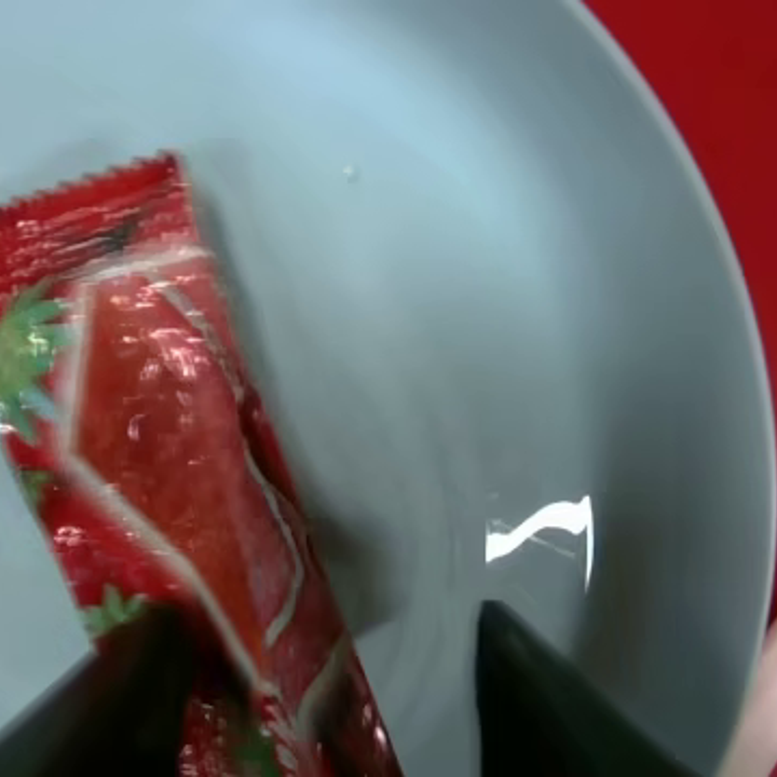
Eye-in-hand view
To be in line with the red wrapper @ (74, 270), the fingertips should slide 0.03 meters left.
